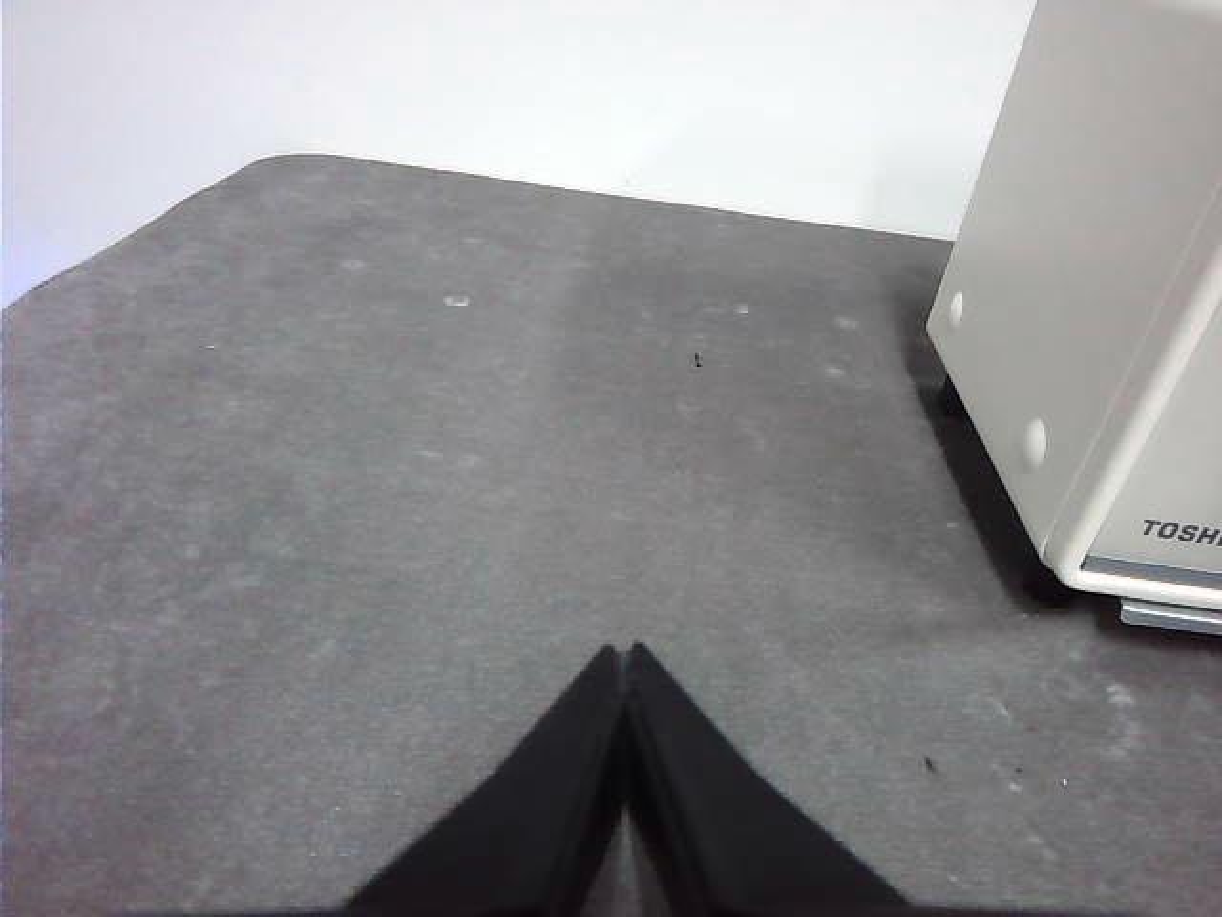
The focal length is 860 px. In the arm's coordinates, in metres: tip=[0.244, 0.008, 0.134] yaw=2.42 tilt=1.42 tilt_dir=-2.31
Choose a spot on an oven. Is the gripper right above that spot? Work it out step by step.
Oven: pixel (1098, 287)
Spot straight below the gripper: below the image
Error right in the image ≈ 0.158 m
Error up in the image ≈ 0.194 m
Image right, in the arm's axes = (cos(yaw), sin(yaw)) = (cos(2.42), sin(2.42)) = (-0.751, 0.661)
Image up, in the arm's axes = (-sin(yaw), cos(yaw)) = (-0.661, -0.751)
Move = error right · image right + error up · image up = 0.158 · (-0.751, 0.661) + 0.194 · (-0.661, -0.751) = (-0.247, -0.041) m
Target = tip + move = (0.244, 0.008) + (-0.247, -0.041) = (-0.003, -0.033) m
Length of the move = √((-0.247)² + (-0.041)²) = 0.250 m
Lined up (within 0.02 m)? 0.250 ≥ 0.02, so no
